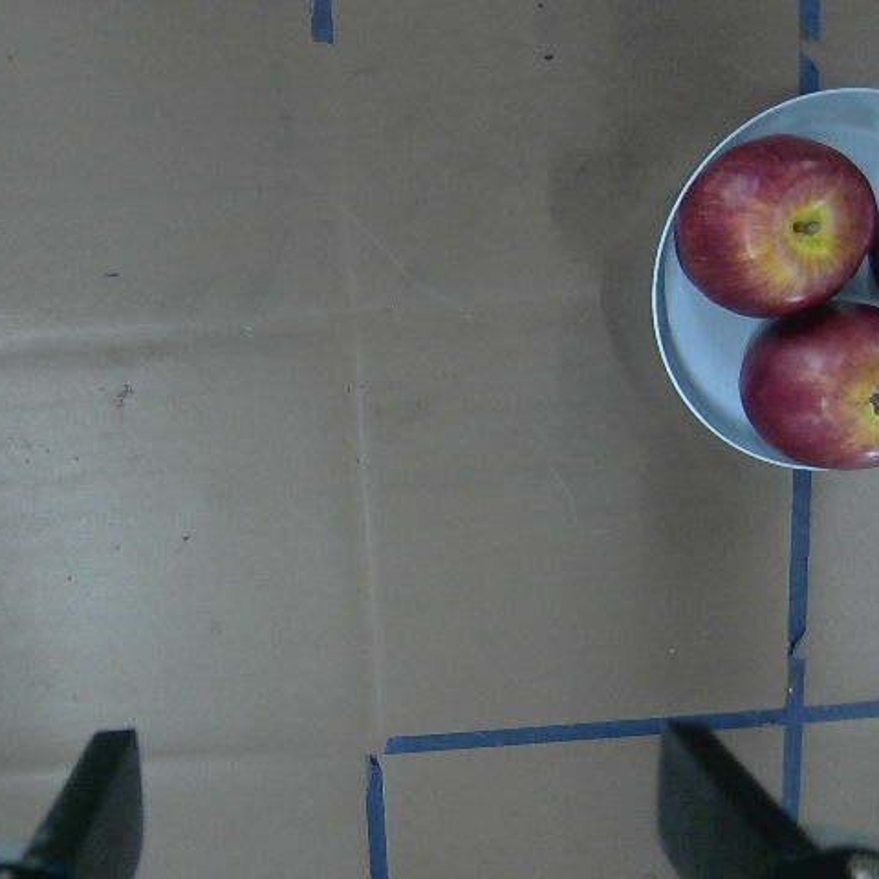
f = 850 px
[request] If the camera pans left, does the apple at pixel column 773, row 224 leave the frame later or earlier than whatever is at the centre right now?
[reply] earlier
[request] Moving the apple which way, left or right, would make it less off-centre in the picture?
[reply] left
